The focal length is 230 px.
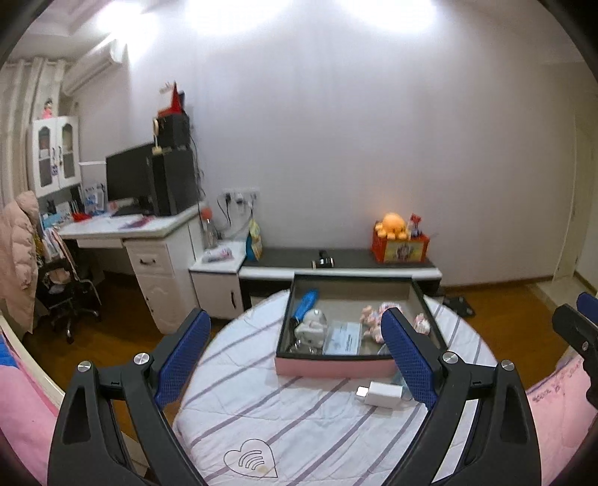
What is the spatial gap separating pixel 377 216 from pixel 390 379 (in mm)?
1244

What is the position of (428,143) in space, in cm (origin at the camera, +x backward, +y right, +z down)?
(-119.1, 86.8, -66.2)

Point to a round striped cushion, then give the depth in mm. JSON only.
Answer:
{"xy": [299, 422], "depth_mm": 249}

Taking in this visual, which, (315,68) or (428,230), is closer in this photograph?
(315,68)

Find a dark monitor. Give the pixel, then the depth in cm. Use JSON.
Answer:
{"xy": [129, 175], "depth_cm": 123.3}

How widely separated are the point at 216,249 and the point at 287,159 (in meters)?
0.712

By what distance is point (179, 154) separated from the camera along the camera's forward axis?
3.711 ft

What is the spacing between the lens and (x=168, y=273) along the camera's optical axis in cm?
106.6

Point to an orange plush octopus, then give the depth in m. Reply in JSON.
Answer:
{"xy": [392, 226], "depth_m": 1.231}

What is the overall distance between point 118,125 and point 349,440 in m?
2.184

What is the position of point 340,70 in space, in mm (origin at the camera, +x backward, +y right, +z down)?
(-1067, 283, -1056)

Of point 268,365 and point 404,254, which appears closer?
point 268,365

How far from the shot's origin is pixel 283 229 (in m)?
1.498

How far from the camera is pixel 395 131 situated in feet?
3.903

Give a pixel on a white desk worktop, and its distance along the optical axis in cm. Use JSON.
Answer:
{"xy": [115, 228], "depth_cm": 103.9}

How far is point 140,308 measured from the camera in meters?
1.490

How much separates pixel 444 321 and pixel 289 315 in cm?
34.0

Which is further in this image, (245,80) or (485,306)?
(485,306)

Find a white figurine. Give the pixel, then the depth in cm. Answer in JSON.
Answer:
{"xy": [312, 329], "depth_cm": 36.5}

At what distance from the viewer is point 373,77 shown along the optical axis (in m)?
1.065

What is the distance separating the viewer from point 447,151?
3.909 feet

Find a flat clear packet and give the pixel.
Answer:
(344,338)

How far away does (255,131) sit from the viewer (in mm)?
1258
